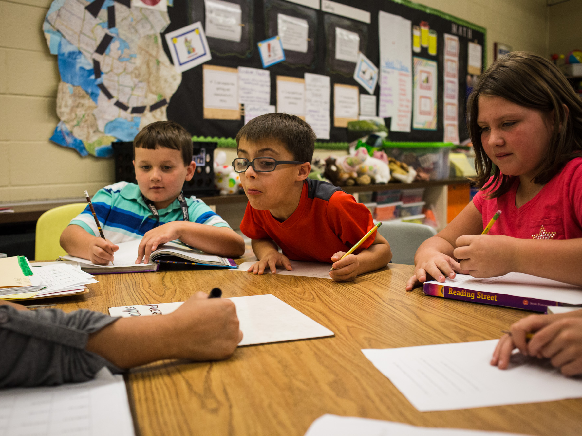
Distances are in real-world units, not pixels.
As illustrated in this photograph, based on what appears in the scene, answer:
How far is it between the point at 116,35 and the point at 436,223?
2.61 m

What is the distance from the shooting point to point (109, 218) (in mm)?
1440

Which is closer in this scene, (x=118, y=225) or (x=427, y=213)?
(x=118, y=225)

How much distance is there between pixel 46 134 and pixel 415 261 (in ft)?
5.59

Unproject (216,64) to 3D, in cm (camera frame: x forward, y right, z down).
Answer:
(242, -42, -87)

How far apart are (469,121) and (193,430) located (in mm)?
991

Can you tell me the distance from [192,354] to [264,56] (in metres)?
2.43

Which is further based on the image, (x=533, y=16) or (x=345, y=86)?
(x=533, y=16)

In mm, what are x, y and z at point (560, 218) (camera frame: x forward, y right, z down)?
(937, 573, 0)

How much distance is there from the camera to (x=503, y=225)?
1.07 metres

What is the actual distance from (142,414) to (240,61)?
2.39 meters

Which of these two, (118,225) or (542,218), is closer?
(542,218)

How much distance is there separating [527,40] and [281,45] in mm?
3516

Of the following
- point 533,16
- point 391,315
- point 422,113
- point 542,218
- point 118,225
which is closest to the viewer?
point 391,315

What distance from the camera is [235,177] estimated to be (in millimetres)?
2173

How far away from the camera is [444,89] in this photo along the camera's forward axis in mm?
4006

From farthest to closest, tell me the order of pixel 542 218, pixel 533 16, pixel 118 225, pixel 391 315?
pixel 533 16
pixel 118 225
pixel 542 218
pixel 391 315

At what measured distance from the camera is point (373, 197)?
298 cm

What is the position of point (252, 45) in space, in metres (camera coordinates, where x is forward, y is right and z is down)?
(2.59, -0.23, -1.04)

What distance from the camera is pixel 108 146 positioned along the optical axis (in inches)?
80.9

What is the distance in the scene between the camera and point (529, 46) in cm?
485

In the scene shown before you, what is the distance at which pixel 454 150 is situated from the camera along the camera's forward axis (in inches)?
165

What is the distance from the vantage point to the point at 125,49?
2.07 meters
